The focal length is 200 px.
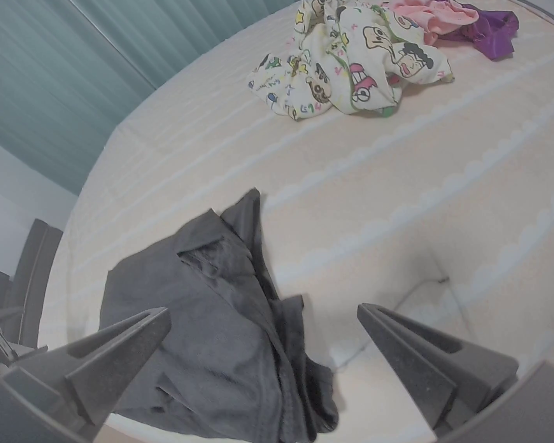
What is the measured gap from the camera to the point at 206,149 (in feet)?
1.039

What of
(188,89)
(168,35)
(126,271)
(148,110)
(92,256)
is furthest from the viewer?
(168,35)

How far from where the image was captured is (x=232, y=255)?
17.8 centimetres

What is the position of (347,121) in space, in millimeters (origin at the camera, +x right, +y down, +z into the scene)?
(86, -118, 220)

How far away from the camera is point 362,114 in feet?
0.709

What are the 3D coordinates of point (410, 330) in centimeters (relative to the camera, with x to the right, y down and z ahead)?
(5.0, 4.1, 6.4)

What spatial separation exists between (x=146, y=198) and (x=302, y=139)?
30.6cm

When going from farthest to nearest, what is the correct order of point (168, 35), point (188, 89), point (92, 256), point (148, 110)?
point (168, 35), point (148, 110), point (188, 89), point (92, 256)

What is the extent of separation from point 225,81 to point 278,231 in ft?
1.546

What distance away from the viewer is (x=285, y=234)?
191mm

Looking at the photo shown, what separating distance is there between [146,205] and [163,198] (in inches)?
2.04

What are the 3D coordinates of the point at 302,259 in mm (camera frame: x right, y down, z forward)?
(22, 33, 174)

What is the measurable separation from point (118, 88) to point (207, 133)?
1.488 meters

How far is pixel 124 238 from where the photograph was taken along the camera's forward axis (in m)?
0.313

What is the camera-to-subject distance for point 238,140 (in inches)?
11.40

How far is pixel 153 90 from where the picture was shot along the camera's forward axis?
1.153 m

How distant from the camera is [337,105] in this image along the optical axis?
22.0 cm

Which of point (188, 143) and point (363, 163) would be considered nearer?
point (363, 163)

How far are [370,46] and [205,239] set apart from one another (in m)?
0.258

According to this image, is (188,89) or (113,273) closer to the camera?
(113,273)

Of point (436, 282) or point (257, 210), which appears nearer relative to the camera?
point (436, 282)

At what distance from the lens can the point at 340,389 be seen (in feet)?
0.380

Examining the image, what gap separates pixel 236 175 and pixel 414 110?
0.764ft
